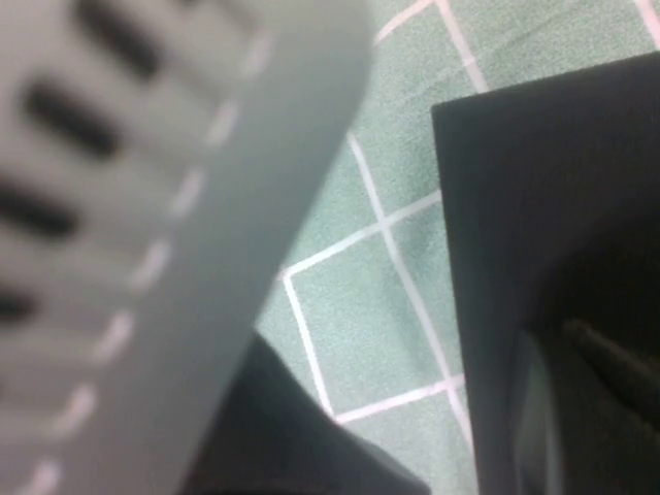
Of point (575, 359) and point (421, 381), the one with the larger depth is point (421, 381).
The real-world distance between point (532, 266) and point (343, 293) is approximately 8.7 centimetres.
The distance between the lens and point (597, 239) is 11.9 centimetres.
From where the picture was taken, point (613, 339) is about 11.9 centimetres away.
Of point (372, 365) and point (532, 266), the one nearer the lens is point (532, 266).
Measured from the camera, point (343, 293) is 20.2 centimetres away.
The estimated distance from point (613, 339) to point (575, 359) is 2.6 centimetres.
